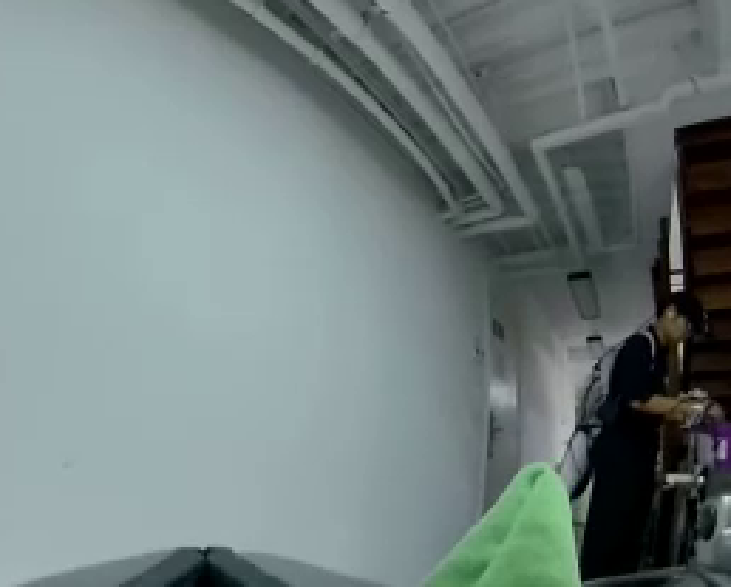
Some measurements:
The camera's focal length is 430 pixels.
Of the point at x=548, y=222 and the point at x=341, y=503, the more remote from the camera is the point at x=548, y=222.
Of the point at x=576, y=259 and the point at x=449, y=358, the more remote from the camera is the point at x=576, y=259.
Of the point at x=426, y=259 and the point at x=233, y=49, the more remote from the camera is the point at x=426, y=259.
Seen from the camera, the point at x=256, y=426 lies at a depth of 1.19 metres.
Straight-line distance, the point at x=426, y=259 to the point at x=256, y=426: 1.59 metres.
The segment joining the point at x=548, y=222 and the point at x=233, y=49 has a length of 2.71 metres.
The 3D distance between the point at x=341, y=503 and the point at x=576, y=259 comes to 3.09 metres.
